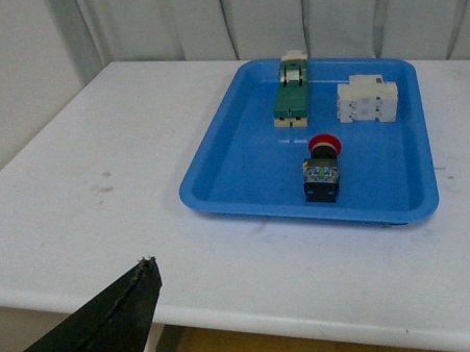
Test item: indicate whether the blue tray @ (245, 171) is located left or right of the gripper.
left
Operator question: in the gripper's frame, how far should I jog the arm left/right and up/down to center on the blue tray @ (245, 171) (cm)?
left by 5.5 / down by 18.2
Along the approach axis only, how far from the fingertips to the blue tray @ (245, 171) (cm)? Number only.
37.2
